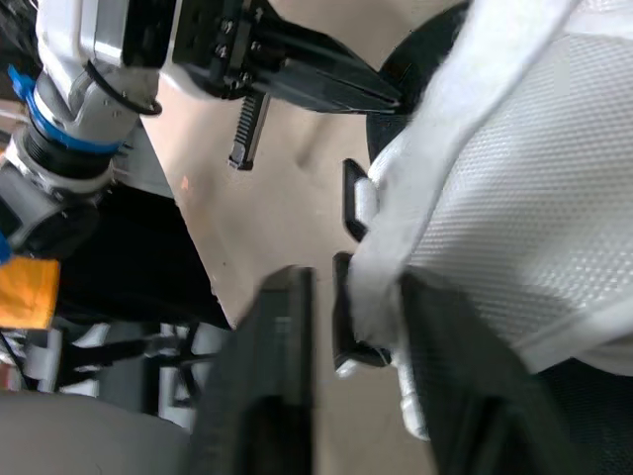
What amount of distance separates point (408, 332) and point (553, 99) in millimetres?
70

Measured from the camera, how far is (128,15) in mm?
139

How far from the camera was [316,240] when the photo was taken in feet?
0.703

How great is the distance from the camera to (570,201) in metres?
0.086

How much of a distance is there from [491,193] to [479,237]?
1.2 cm

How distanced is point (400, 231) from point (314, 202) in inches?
5.33

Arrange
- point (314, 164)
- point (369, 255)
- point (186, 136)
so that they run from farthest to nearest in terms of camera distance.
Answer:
point (186, 136)
point (314, 164)
point (369, 255)

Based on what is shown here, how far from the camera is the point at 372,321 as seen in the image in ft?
0.287

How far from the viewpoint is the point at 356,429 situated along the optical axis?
17.2 centimetres

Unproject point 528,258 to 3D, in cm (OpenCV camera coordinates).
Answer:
(5.0, 0.5, 8.8)

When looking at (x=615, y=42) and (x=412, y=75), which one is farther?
(x=412, y=75)

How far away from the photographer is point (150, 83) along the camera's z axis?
243 millimetres

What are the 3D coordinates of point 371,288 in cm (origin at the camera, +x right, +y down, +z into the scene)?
(1.3, 1.1, 8.6)

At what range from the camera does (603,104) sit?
87mm

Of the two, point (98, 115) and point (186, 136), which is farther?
point (186, 136)

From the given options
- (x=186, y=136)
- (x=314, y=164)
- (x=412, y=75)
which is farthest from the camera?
(x=186, y=136)

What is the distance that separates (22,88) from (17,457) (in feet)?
0.686

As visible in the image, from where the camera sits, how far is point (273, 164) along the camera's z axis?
25.5 centimetres

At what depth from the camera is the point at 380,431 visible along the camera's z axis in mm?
163

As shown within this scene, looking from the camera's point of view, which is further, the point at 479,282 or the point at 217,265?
the point at 217,265

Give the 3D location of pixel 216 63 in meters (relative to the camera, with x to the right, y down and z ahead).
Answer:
(-0.043, -0.077, 0.167)

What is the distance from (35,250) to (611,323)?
33.3 centimetres

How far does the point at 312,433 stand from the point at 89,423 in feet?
0.730
